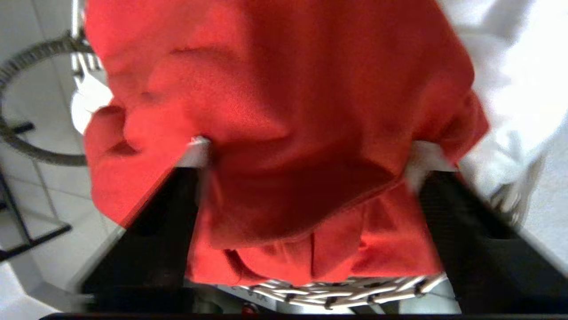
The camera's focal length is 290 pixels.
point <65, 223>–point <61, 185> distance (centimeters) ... 20.9
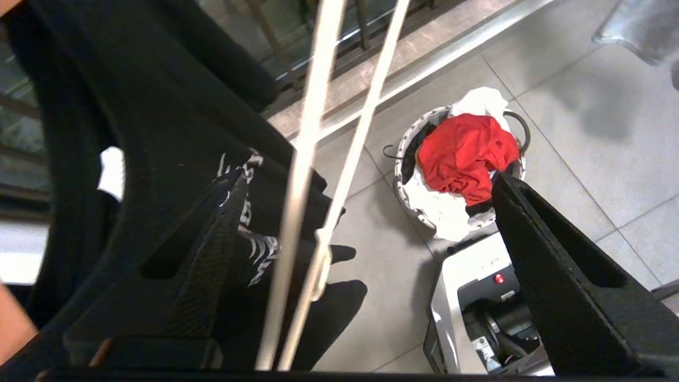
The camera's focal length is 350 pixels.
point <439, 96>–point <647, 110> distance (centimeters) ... 73.5
